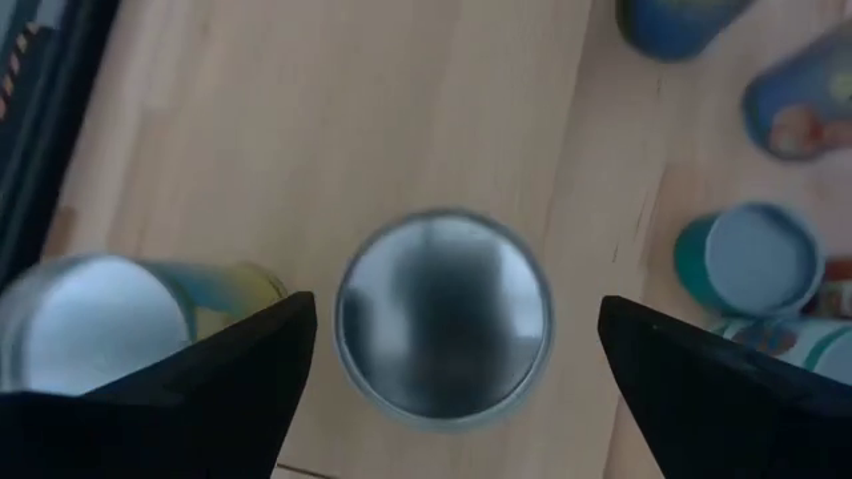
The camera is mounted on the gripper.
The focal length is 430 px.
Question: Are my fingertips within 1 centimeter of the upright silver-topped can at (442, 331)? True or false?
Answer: false

